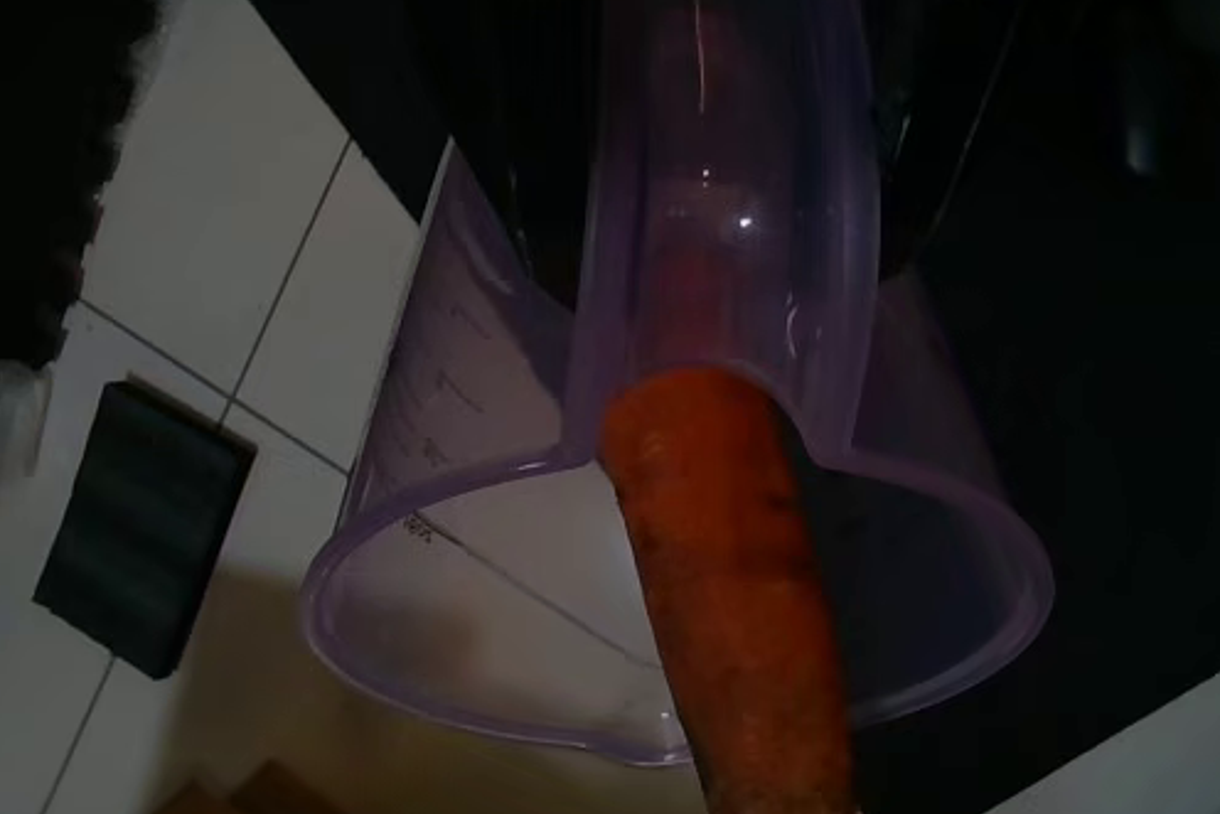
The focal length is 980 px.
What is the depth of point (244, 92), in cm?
79.4
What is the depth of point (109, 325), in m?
0.85
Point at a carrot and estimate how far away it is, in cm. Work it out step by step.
Position in the image: (744, 620)
Opposite edges: (675, 704), (838, 659)
Span in pixels = sqrt((838 - 675)**2 + (704 - 659)**2) = 169 px
Real span ~ 1.8 cm
Depth = focal length * real span / span in pixels = 980 * 1.8 / 169 = 10.4 cm
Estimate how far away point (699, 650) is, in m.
0.10
